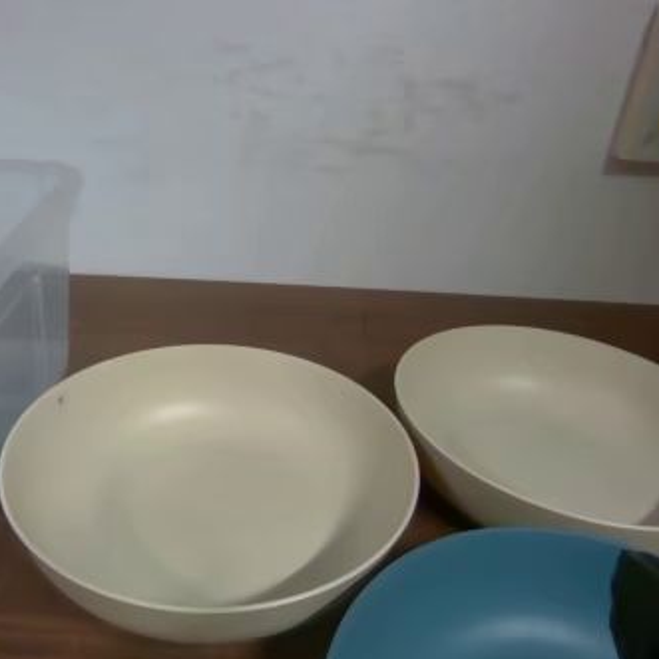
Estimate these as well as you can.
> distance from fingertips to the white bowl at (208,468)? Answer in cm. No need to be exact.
About 29 centimeters.
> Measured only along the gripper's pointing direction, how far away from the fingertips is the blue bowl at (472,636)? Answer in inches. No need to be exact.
About 5 inches.
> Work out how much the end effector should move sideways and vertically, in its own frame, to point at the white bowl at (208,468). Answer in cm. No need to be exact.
4 centimeters to the left, then 15 centimeters down.
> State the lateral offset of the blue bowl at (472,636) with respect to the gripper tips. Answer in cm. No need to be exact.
8 centimeters to the right.
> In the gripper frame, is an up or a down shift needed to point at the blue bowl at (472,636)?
Down.
